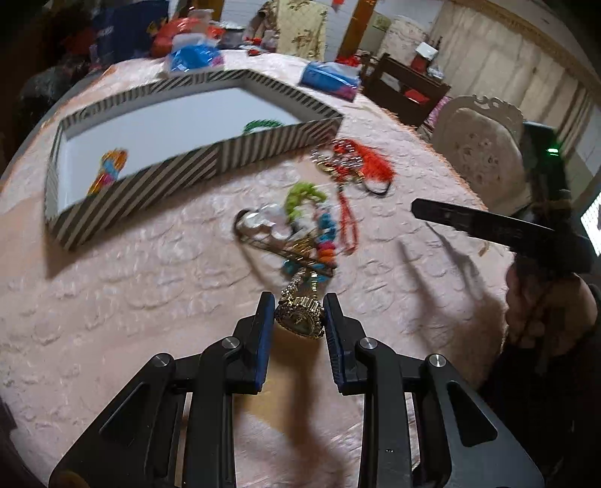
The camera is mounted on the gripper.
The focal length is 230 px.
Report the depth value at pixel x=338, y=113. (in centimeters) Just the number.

26.3

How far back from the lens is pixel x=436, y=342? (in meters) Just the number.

0.150

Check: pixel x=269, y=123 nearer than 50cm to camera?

Yes.

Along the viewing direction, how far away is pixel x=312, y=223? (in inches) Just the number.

7.1

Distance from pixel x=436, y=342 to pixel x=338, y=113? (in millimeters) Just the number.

281

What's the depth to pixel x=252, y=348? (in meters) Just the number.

0.078

